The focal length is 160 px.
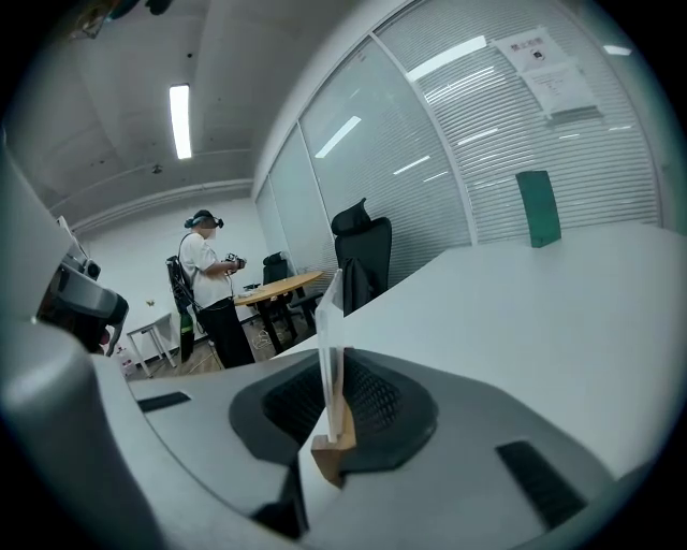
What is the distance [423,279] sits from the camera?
481mm

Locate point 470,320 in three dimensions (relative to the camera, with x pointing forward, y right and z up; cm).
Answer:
(22.0, 21.4, -8.2)

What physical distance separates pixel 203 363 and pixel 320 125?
3339 millimetres

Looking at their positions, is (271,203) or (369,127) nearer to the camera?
(369,127)

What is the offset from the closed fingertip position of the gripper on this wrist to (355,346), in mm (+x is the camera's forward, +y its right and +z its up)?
(158, 33, -77)

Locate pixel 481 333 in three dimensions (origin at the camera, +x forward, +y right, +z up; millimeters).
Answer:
(183, 204, -91)

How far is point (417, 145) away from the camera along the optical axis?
73.2 cm

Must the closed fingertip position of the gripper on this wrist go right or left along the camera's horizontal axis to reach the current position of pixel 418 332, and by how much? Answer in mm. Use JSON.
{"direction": "right", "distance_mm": 136}

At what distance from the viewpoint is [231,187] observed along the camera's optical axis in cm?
274.3

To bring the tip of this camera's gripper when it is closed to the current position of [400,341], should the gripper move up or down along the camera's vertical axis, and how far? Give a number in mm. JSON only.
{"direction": "down", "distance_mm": 60}

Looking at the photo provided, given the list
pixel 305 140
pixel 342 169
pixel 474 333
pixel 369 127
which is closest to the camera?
pixel 474 333

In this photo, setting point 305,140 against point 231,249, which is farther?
point 231,249

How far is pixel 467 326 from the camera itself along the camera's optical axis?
0.21m

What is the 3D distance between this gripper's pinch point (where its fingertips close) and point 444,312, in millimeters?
266

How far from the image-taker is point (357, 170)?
1092mm

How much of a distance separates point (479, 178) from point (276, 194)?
98.05 inches

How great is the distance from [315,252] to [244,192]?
8.989 ft

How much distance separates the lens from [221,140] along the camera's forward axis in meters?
2.23

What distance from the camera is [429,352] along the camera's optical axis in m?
0.19

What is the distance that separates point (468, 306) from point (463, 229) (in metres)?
0.67

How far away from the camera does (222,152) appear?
2.17m

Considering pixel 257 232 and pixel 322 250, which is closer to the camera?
pixel 322 250

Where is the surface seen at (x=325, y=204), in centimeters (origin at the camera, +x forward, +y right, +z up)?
(149.3, -14.7, 64.2)

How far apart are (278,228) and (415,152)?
231.5 cm

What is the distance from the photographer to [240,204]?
3.12 metres

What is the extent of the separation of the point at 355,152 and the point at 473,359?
4.399 feet

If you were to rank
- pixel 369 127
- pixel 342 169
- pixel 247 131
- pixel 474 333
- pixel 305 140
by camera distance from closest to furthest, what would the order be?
pixel 474 333 < pixel 369 127 < pixel 342 169 < pixel 305 140 < pixel 247 131
